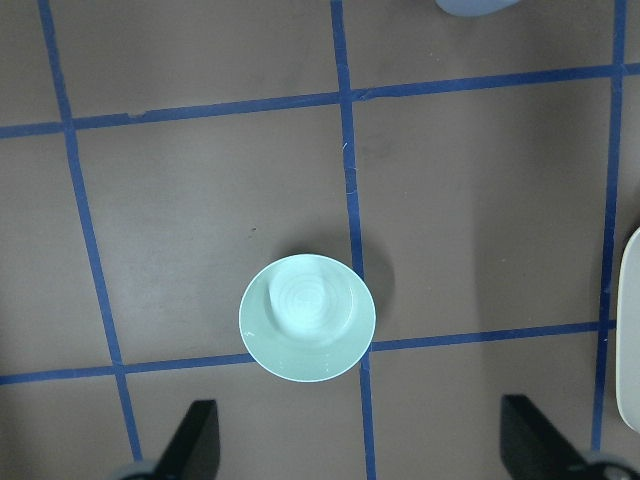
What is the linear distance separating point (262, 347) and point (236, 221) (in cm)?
11.8

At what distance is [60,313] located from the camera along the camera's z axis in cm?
44.9

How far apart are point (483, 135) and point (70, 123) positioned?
1.192ft

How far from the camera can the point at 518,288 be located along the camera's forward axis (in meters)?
0.45

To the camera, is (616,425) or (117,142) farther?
(616,425)

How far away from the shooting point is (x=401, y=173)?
419 mm

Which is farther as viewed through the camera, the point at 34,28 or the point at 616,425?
the point at 616,425

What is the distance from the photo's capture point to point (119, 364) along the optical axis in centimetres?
46.3

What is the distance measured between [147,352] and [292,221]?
19.6 centimetres

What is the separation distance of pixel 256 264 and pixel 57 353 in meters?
0.22

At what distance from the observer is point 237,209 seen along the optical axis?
42.6 cm

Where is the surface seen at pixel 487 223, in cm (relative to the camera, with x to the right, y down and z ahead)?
(15.3, -1.5, 43.1)

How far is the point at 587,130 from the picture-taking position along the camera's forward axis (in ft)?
1.35

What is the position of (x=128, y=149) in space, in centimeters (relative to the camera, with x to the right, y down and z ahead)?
(-17.2, -8.0, 41.2)

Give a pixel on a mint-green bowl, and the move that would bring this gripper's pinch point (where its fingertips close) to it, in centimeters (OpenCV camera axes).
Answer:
[306, 316], offset (-2.7, 1.6, 29.0)

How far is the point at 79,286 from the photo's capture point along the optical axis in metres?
0.44

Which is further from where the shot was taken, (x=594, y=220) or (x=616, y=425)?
(x=616, y=425)

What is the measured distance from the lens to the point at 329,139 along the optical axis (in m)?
0.41
